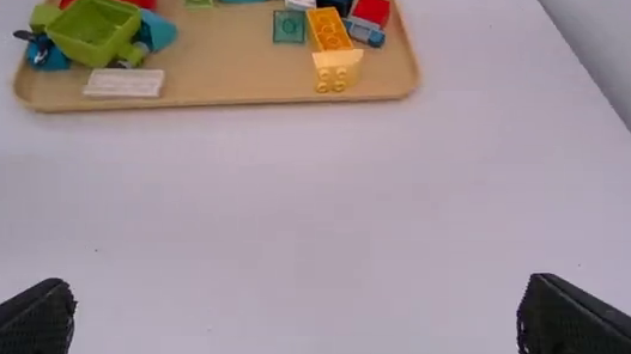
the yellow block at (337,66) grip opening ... 41 millimeters.
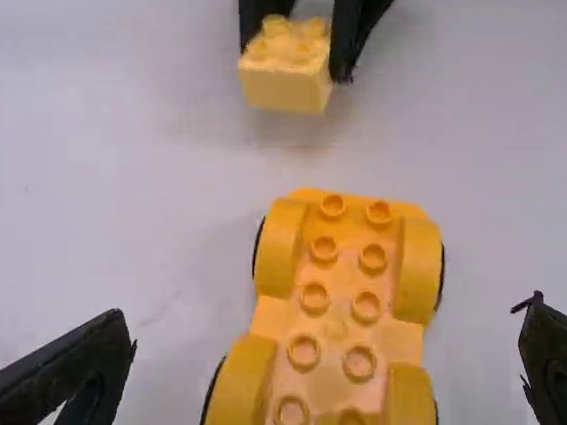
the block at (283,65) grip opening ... 34 millimeters.
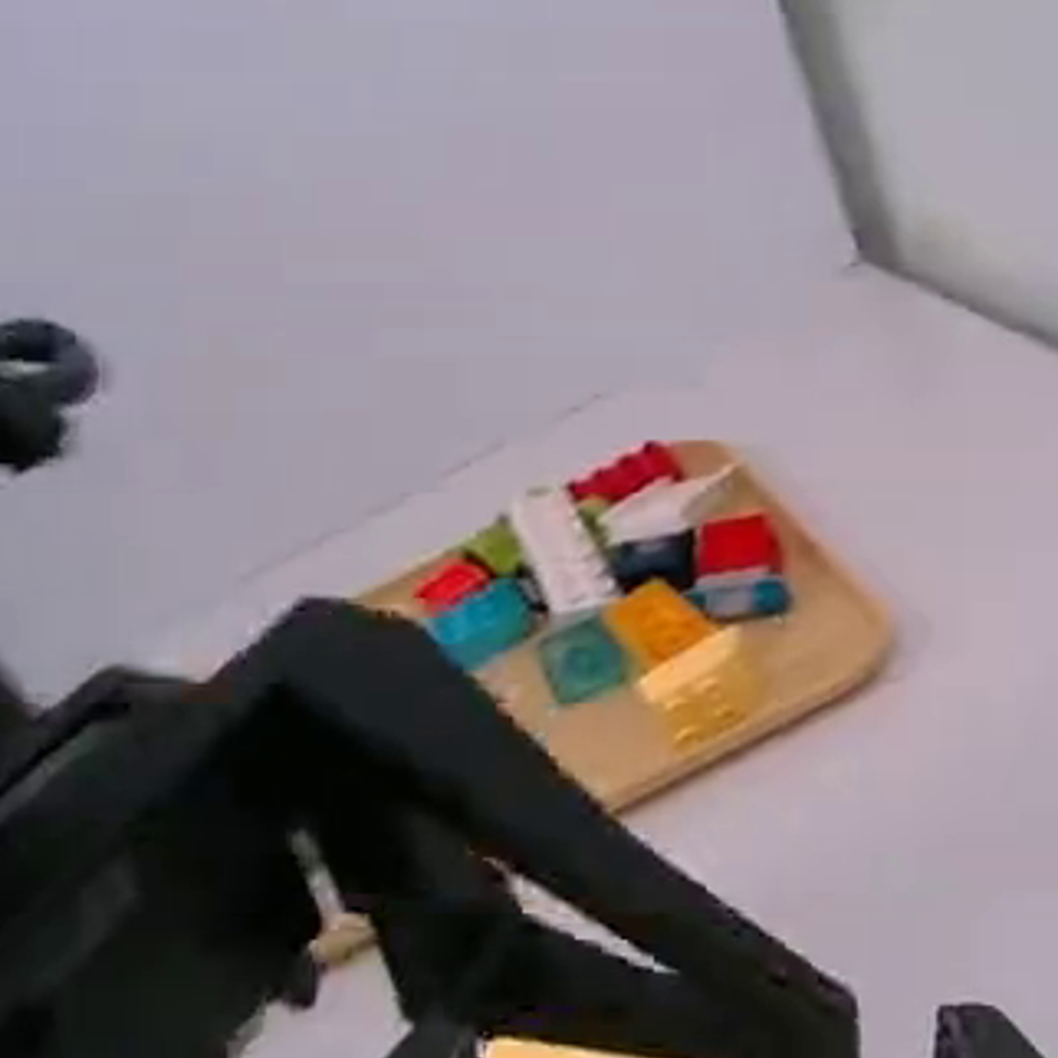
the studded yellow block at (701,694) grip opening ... 42 millimeters.
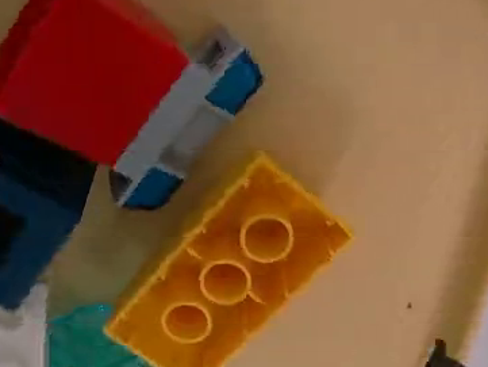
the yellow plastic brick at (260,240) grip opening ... 32 millimeters.
